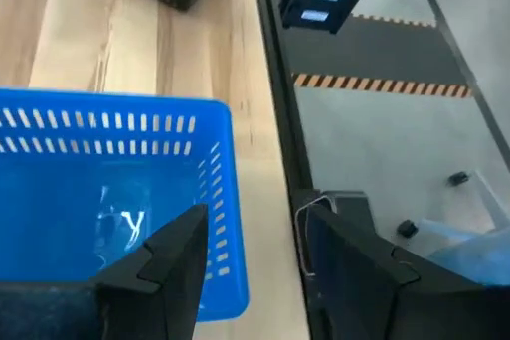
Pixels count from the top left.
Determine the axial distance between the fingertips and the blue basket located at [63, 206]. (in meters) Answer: Around 0.084 meters to go.
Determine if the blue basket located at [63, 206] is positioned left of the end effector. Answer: yes
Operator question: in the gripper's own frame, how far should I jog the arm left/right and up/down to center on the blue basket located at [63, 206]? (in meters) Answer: It's 0.118 meters to the left and 0.039 meters down in the gripper's frame.
